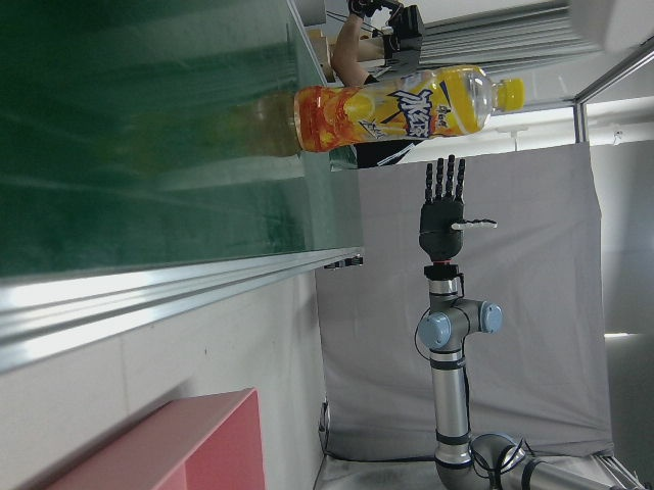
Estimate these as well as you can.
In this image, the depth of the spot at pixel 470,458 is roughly 112.8 centimeters.
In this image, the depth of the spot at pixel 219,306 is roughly 75.6 centimeters.
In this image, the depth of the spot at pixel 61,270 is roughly 12.2 centimeters.
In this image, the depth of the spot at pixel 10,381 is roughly 34.6 centimeters.
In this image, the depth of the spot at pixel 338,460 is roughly 153.7 centimeters.
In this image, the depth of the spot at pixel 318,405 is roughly 152.2 centimeters.
